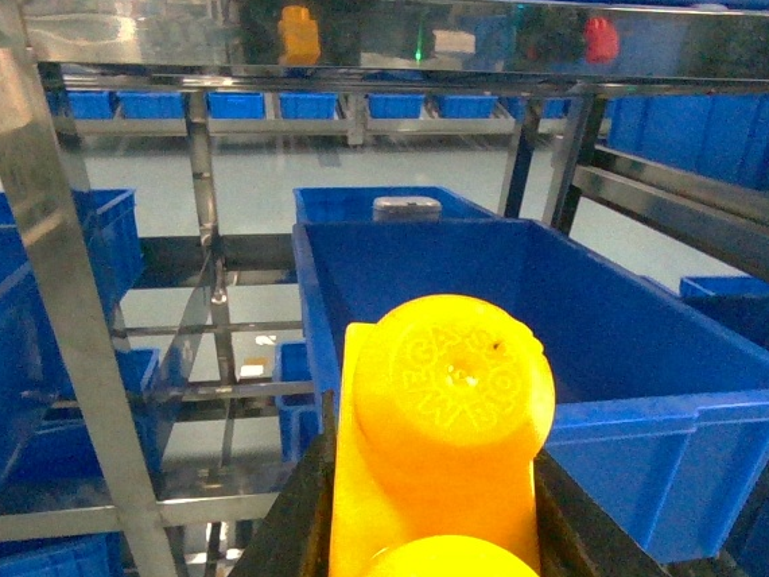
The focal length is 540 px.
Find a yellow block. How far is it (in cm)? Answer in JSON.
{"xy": [447, 402], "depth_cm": 6.8}
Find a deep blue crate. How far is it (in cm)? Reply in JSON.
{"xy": [672, 415], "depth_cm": 34.7}
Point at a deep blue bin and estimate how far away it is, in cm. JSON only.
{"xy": [327, 206], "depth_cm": 115.7}
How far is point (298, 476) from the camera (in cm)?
7.7
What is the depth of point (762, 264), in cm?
70.3
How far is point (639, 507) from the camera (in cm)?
40.4
